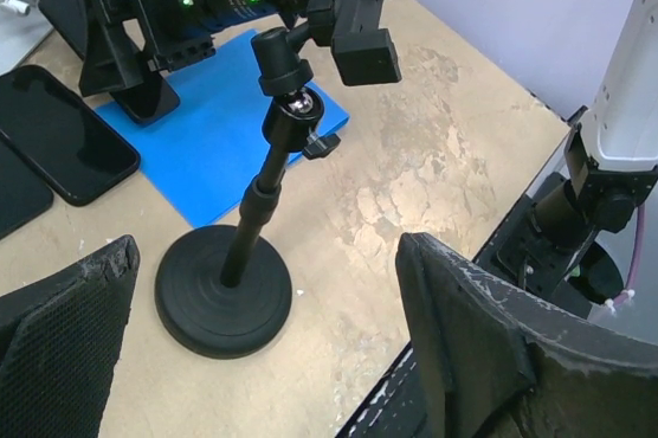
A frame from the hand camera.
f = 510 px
How far sideways must you move the gripper to be aligned with the black stand at pixel <221, 284>? No need to be exact. Just about 58 millimetres left.
how much further forward from the fingertips to the black stand at pixel <221, 284>
No need to be exact. I'd say 119 millimetres.
Identify whether the black phone at pixel <26, 105> is left or right of the gripper in the image. Left for the black phone at pixel <26, 105>.
How far in front of the end effector tip, along its axis, is the black phone at pixel <26, 105>? No need to be exact. That'd be 257 millimetres.
